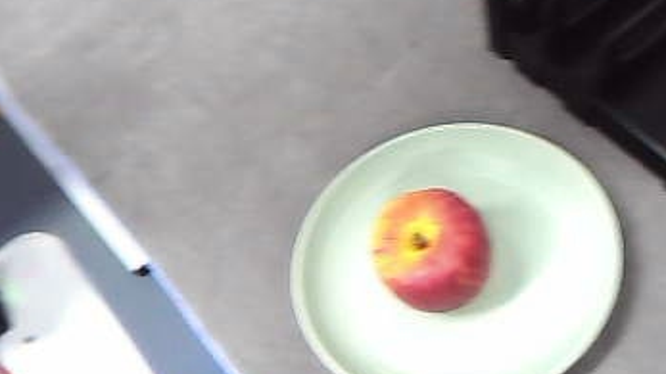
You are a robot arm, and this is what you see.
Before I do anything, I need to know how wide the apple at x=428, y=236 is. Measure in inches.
Around 2.7 in, I'd say.

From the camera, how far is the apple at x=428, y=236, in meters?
I'd say 0.494 m.

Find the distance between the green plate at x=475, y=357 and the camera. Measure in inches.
That's 20.4 in.

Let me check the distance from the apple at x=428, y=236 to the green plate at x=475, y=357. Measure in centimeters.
The distance is about 8.1 cm.

